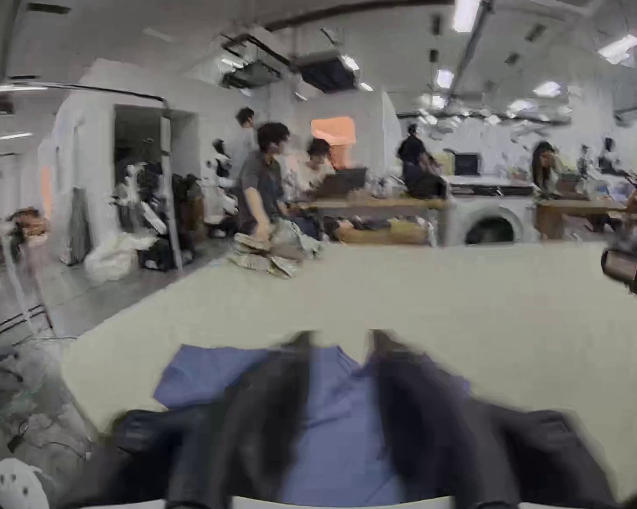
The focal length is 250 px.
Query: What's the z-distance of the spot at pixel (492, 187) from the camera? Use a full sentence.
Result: The estimated depth of the spot at pixel (492, 187) from the camera is 3.9 feet.
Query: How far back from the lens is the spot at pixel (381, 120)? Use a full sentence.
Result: The spot at pixel (381, 120) lies at roughly 18.0 feet from the camera.
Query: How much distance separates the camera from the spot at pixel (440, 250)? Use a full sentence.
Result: In this image, the depth of the spot at pixel (440, 250) is roughly 3.3 feet.
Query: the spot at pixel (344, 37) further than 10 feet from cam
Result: yep
